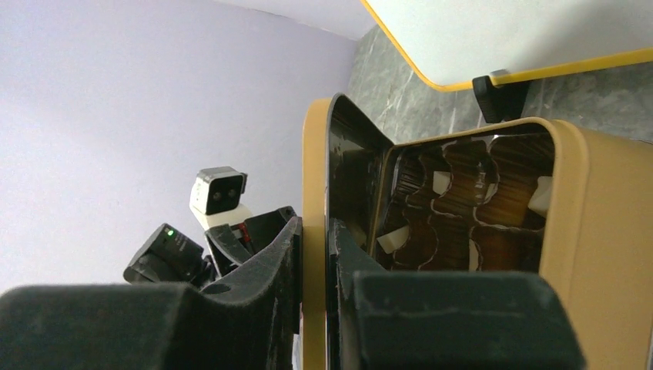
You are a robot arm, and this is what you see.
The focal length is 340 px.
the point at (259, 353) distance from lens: 5.9 cm
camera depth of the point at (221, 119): 71.8 cm
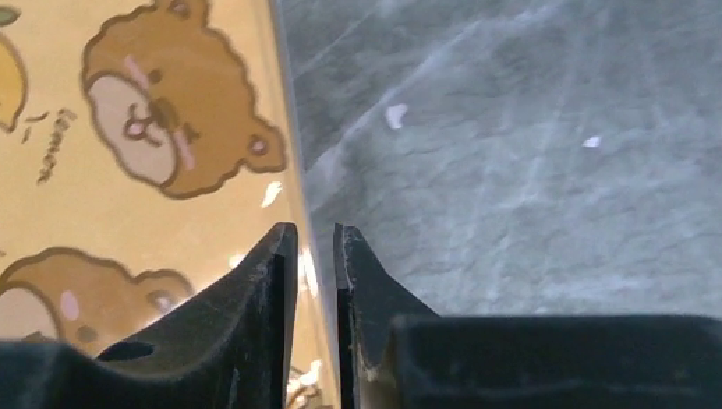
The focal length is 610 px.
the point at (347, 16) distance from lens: 22.8 cm
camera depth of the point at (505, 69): 23.1 cm
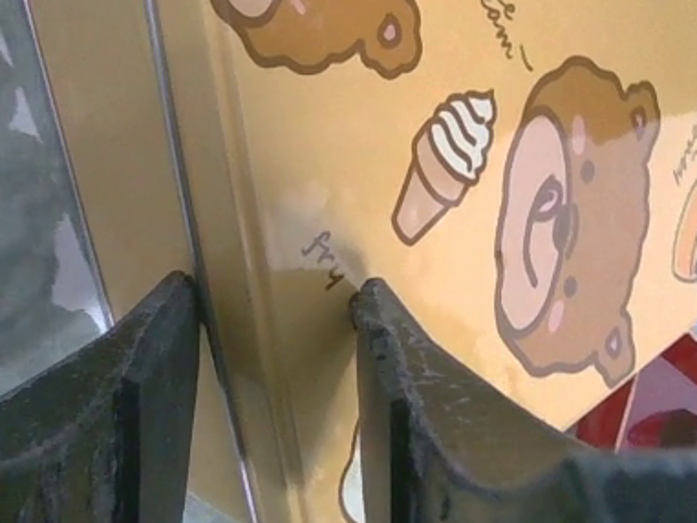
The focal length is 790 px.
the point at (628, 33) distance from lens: 20.3 cm
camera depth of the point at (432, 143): 15.8 cm
